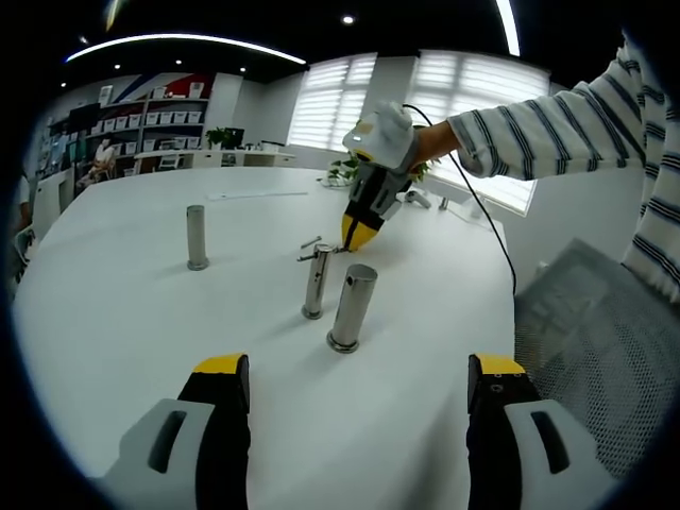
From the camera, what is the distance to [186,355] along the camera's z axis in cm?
11.1

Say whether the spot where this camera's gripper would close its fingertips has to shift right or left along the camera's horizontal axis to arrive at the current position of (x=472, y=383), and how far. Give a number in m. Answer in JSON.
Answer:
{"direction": "right", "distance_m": 0.056}

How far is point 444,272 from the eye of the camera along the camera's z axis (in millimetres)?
340

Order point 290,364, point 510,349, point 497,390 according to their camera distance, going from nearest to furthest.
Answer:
point 497,390, point 290,364, point 510,349

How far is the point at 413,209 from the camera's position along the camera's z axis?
815mm

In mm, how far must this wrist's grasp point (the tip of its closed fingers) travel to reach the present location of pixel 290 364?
53

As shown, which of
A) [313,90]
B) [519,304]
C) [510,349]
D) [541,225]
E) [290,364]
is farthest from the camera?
[313,90]

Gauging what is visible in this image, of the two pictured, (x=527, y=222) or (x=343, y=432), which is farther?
(x=527, y=222)

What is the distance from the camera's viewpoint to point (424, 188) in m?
2.374

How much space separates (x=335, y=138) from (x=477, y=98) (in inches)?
84.83

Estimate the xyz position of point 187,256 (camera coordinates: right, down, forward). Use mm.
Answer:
(-194, -4, 210)

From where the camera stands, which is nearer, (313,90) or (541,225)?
(541,225)

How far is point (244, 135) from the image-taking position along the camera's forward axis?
4381 millimetres

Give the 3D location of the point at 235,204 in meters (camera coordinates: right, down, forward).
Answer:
(-0.245, -0.114, 0.408)

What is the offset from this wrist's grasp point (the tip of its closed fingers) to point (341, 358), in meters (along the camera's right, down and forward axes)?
(-0.013, 0.014, 0.038)

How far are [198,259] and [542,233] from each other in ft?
8.508

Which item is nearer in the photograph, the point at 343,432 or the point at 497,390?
the point at 497,390

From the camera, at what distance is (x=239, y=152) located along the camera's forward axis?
272.7 centimetres

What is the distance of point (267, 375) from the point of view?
4.87 inches

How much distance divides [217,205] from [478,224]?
1088mm

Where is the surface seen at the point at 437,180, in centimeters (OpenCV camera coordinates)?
(92.1, -88.3, 226.4)

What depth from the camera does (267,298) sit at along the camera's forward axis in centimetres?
19.2

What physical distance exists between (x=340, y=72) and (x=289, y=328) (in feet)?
13.394

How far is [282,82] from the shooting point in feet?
11.838

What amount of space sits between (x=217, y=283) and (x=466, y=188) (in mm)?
2447

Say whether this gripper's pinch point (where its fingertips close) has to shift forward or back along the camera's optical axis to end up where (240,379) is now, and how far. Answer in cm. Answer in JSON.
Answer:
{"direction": "back", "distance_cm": 3.9}

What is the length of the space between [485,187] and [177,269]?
2.516 metres
